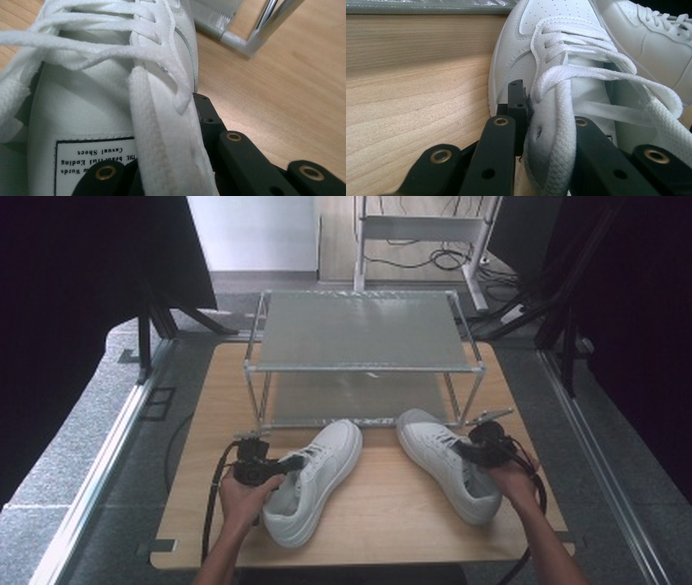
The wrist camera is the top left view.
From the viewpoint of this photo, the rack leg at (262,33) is 144 mm away.
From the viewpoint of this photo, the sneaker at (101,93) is 97 mm away.
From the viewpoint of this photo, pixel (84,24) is 93 mm away.
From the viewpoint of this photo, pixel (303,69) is 177 mm away.
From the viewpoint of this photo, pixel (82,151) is 93 mm away.
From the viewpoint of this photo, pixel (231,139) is 74 mm away.
